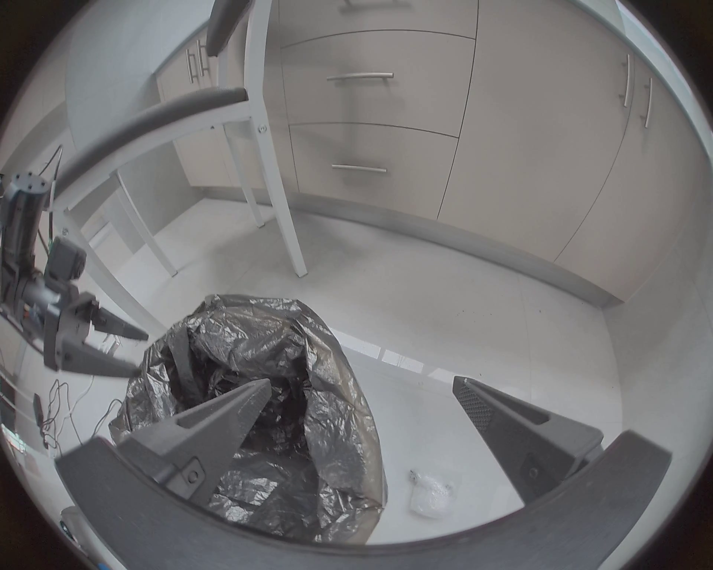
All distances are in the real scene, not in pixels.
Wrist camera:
[INFO] line length the point at (236, 208) to the point at (228, 209): 1.7 in
[INFO] direct distance the point at (484, 245)–the point at (513, 147): 12.3 in
[INFO] larger camera distance the point at (375, 248) or the point at (300, 213): the point at (300, 213)
